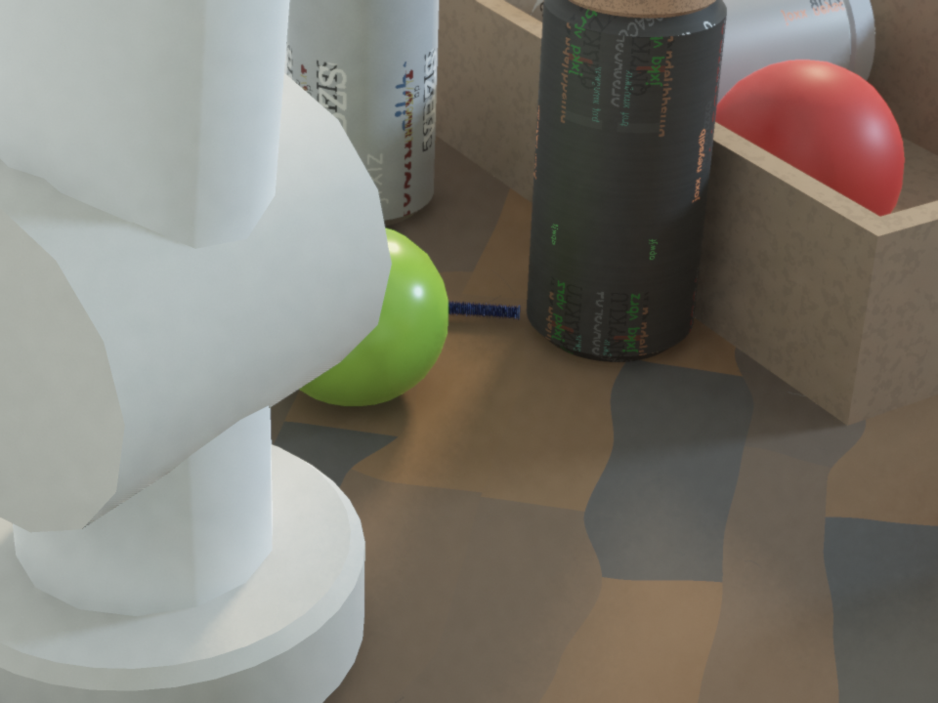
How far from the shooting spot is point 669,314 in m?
0.685

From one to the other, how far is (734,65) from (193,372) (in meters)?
0.415

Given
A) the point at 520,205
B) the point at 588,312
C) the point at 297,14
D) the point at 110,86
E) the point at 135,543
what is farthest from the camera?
the point at 520,205

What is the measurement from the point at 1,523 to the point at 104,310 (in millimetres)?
134

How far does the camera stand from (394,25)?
73.5 cm

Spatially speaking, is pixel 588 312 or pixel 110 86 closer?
pixel 110 86

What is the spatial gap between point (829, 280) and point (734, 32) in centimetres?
18.7

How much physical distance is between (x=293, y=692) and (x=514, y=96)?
0.361 metres

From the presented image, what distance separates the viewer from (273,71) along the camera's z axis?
0.446 m

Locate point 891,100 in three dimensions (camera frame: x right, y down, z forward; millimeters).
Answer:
(198, -118, 876)

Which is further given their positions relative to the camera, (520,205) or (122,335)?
(520,205)

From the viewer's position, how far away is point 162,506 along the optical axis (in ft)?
1.598

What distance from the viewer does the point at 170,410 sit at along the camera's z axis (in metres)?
0.447

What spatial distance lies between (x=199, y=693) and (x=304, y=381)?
8.8cm

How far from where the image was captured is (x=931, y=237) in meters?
0.640

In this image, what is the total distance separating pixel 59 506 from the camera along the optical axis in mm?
462

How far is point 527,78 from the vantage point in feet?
2.584

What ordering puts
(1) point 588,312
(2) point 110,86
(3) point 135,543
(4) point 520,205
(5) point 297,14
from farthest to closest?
(4) point 520,205, (5) point 297,14, (1) point 588,312, (3) point 135,543, (2) point 110,86

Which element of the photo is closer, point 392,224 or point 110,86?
point 110,86

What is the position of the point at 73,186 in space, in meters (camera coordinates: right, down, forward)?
(-0.092, -0.038, 0.436)

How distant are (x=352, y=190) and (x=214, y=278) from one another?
5.6 cm

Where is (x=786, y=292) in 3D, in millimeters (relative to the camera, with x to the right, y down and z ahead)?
(114, -21, 674)

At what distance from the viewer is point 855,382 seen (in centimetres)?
65.3
